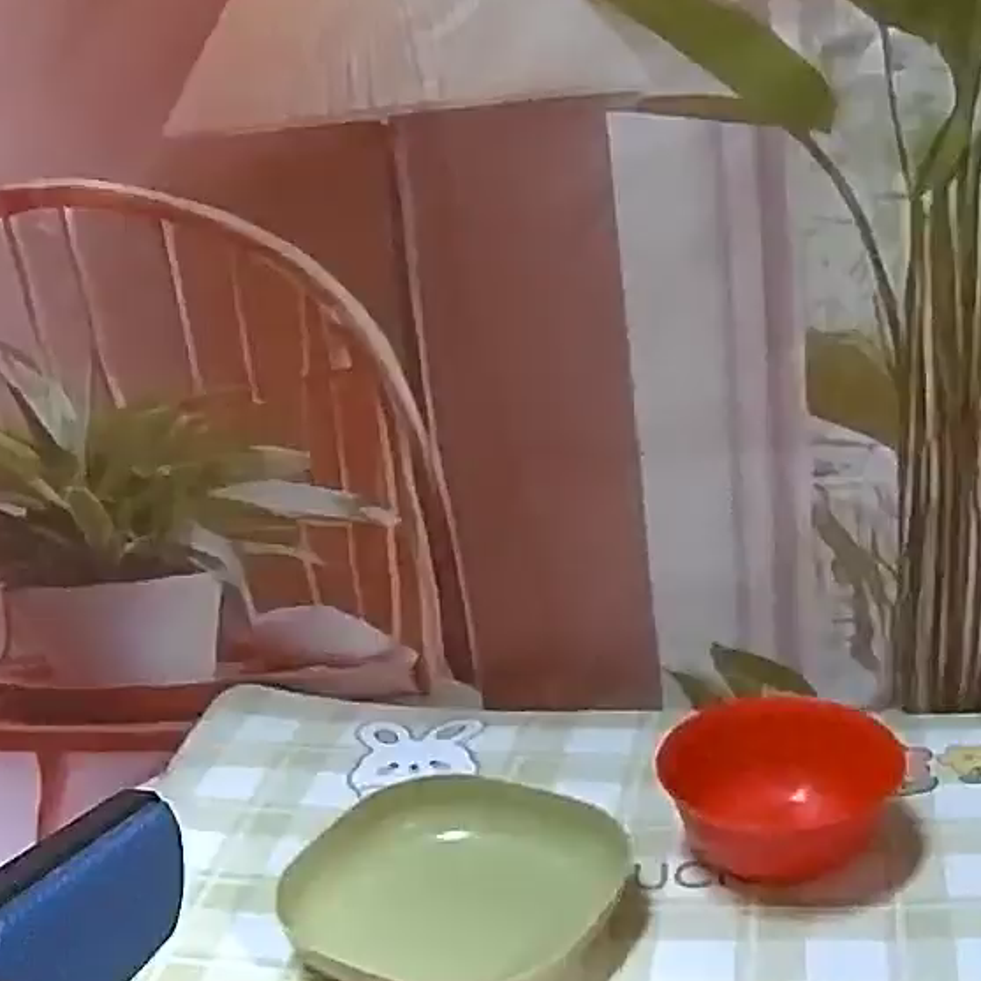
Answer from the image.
Query: Check this for me: is the red bowl at (781,784) narrower than 50 millimetres?
A: No
B: Yes
Result: A
Query: Judging by the photo, is the green plate at (448,897) more to the left or more to the right than the red bowl at (781,784)?
A: left
B: right
Result: A
